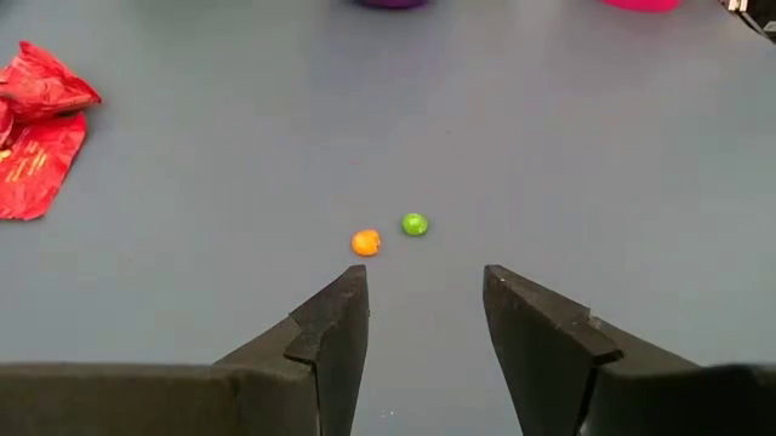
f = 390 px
**Question:** The orange-red candy wrapper @ <36, 161> is the target. How far do I shift sideways and vertically to align, in cm? A rough figure will do.
**Answer:** left 23 cm, up 1 cm

**Question:** How far must the jaws travel forward to reach the level of the orange-red candy wrapper @ <36, 161>, in cm? A rough figure will do.
**Answer:** ~14 cm

